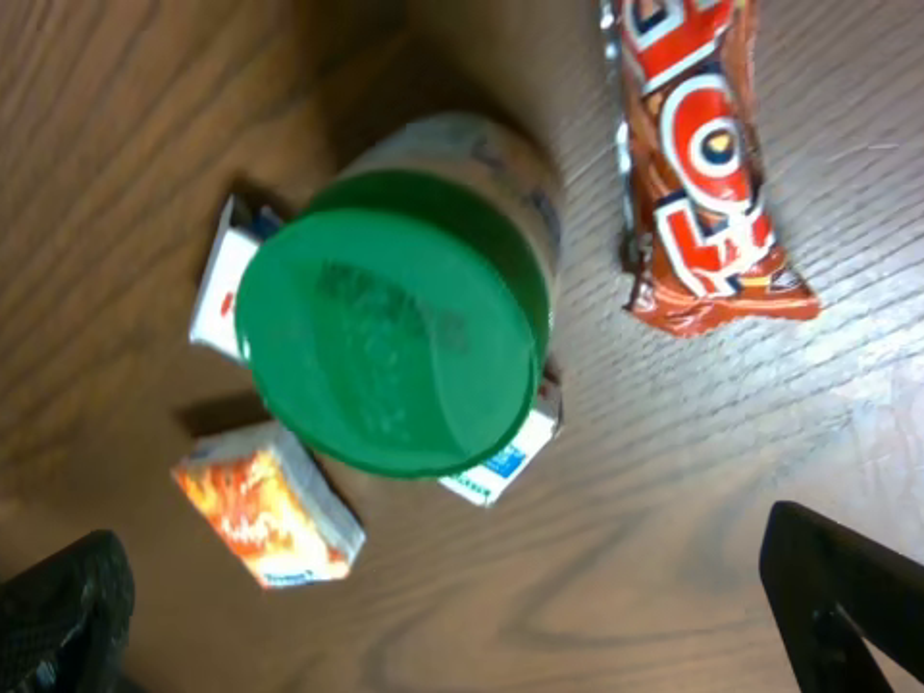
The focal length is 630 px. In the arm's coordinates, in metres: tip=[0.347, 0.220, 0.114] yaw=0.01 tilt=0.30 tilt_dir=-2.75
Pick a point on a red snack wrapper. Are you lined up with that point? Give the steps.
Red snack wrapper: at (703, 164)
Where the gripper would land: (482, 424)
Error right in the picture ≈ 0.037 m
Error up in the picture ≈ 0.042 m
Picture right, in the arm's axes = (cos(yaw), sin(yaw)) = (cos(0.01), sin(0.01)) = (1.000, 0.010)
Picture up, in the arm's axes = (-sin(yaw), cos(yaw)) = (-0.010, 1.000)
Move = error right · picture right + error up · picture up = 0.037 · (1.000, 0.010) + 0.042 · (-0.010, 1.000) = (0.037, 0.042) m
New position = tip + move = (0.347, 0.220) + (0.037, 0.042) = (0.384, 0.262) m
Distance to move = √(0.037² + 0.042²) = 0.056 m
Lined up (within 0.02 m)? 0.056 ≥ 0.02, so no
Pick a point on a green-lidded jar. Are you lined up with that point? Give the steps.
Green-lidded jar: at (393, 318)
Where the gripper would land: (482, 424)
Error right in the picture ≈ -0.018 m
Error up in the picture ≈ 0.021 m
Picture right, in the arm's axes = (cos(yaw), sin(yaw)) = (cos(0.01), sin(0.01)) = (1.000, 0.010)
Picture up, in the arm's axes = (-sin(yaw), cos(yaw)) = (-0.010, 1.000)
Move = error right · picture right + error up · picture up = -0.018 · (1.000, 0.010) + 0.021 · (-0.010, 1.000) = (-0.018, 0.021) m
New position = tip + move = (0.347, 0.220) + (-0.018, 0.021) = (0.329, 0.241) m
Distance to move = √((-0.018)² + 0.021²) = 0.028 m
Lined up (within 0.02 m)? 0.028 ≥ 0.02, so no
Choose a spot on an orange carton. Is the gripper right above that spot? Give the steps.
Orange carton: at (268, 505)
Where the gripper would land: (482, 424)
Error right in the picture ≈ -0.095 m
Error up in the picture ≈ -0.104 m
Picture right, in the arm's axes = (cos(yaw), sin(yaw)) = (cos(0.01), sin(0.01)) = (1.000, 0.010)
Picture up, in the arm's axes = (-sin(yaw), cos(yaw)) = (-0.010, 1.000)
Move = error right · picture right + error up · picture up = -0.095 · (1.000, 0.010) + (-0.104) · (-0.010, 1.000) = (-0.094, -0.105) m
New position = tip + move = (0.347, 0.220) + (-0.094, -0.105) = (0.253, 0.115) m
Distance to move = √((-0.094)² + (-0.105)²) = 0.141 m
Lined up (within 0.02 m)? 0.141 ≥ 0.02, so no
